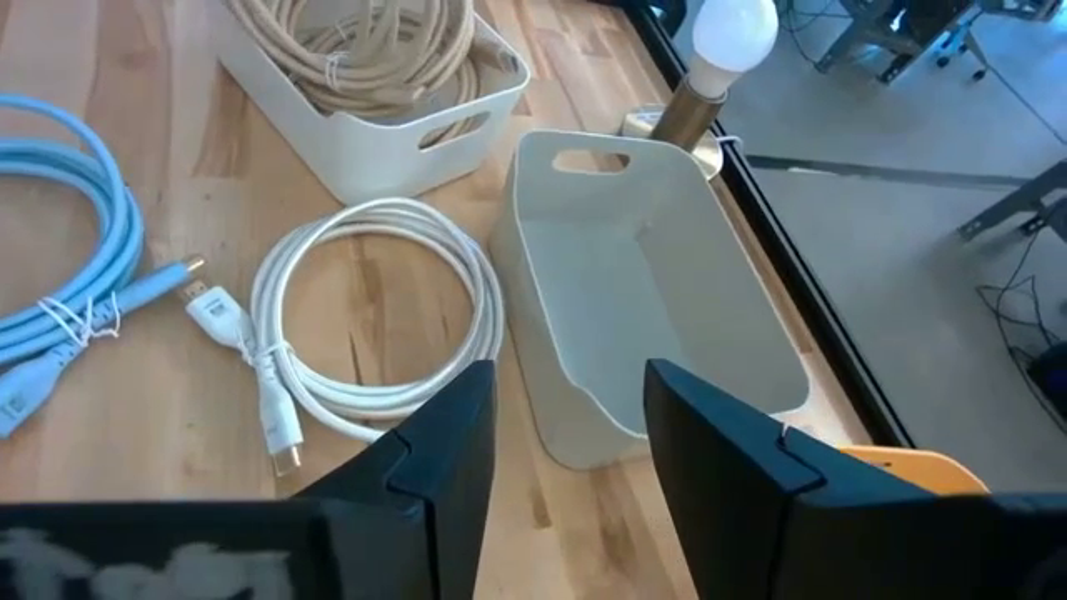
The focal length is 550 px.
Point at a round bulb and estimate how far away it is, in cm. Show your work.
Location: (736, 27)
Opposite edges: (694, 49), (771, 49)
Apparent size = 771 - 694 = 77 px
True size ≈ 5.4 cm
Depth = focal length × true size / apparent size = 550 × 5.4 / 77 = 38.6 cm
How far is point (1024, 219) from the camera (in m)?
2.554
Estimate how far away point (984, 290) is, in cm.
234.3
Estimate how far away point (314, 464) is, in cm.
26.0
